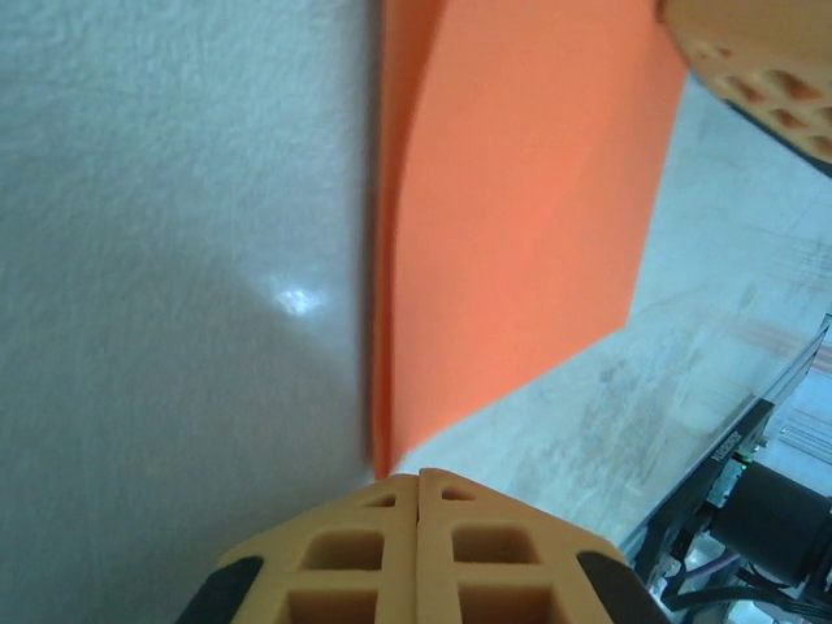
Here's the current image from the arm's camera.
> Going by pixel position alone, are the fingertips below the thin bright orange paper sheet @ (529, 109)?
yes
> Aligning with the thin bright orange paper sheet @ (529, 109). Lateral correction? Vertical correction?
right by 0.7 in and up by 2.6 in
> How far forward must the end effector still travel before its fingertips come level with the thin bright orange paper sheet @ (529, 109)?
0.5 in
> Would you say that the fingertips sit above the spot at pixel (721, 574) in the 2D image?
yes
